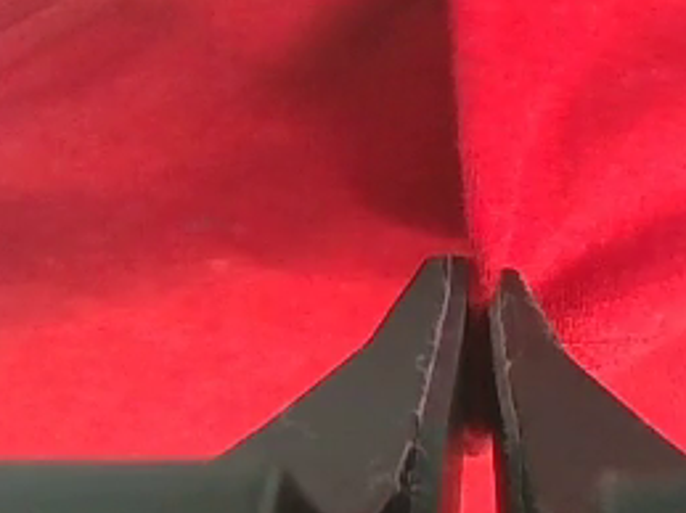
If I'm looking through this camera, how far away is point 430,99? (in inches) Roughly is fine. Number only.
7
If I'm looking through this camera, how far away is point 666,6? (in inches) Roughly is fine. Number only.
8
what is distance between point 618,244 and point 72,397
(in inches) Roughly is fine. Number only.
4
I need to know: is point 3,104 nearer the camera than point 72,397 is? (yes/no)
Yes
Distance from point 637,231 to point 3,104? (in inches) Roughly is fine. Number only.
5
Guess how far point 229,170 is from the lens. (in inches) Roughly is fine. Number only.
7
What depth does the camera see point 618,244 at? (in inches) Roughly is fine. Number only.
8
